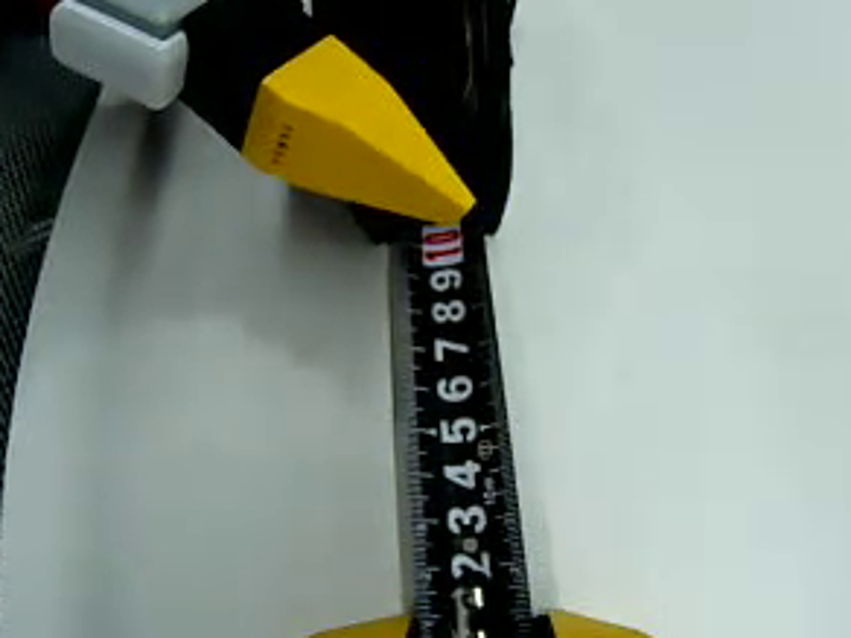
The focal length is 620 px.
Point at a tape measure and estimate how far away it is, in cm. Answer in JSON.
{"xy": [467, 572], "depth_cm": 10.8}
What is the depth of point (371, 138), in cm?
11.9
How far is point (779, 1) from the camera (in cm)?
21.5
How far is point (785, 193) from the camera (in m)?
0.171
